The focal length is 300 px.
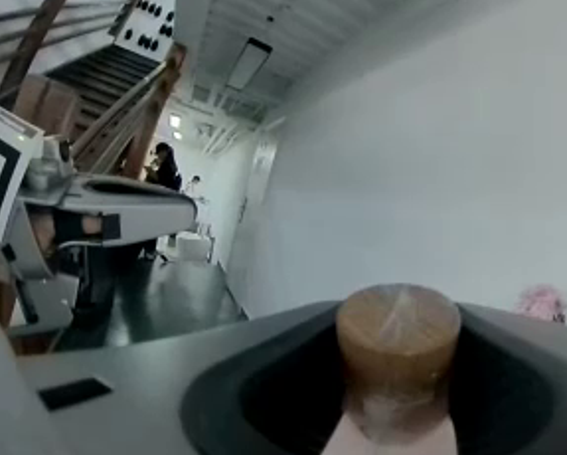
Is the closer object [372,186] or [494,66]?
[494,66]

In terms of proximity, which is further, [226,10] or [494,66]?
[226,10]

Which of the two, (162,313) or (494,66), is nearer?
(494,66)

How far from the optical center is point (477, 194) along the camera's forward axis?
80.2 cm

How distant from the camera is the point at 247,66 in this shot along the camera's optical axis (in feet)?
8.54

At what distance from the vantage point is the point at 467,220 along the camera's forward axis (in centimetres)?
83.0

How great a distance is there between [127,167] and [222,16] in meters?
1.61

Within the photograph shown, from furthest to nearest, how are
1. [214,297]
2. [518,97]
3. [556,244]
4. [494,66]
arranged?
[214,297] → [494,66] → [518,97] → [556,244]

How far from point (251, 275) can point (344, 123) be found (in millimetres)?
1901

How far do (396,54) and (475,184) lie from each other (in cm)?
101.9

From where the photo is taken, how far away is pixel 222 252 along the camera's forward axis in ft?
17.25

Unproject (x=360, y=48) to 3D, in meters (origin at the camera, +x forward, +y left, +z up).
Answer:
(1.843, -0.486, 1.275)

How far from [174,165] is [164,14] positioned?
4162 millimetres

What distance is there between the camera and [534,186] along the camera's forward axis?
23.99 inches

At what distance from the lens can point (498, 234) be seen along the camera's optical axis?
0.71 m

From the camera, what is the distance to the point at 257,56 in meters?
2.32

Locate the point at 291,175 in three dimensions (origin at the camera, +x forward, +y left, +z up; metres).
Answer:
(2.627, -0.057, 0.447)

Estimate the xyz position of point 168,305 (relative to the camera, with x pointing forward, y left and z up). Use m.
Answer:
(3.447, 1.250, -0.852)

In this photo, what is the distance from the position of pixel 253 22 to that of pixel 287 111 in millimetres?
1112

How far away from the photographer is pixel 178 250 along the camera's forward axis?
6.00 meters

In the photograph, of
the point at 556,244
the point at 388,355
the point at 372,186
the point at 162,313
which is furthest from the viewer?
the point at 162,313

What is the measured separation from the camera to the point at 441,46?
103.0cm

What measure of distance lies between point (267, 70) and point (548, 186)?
11.123 feet
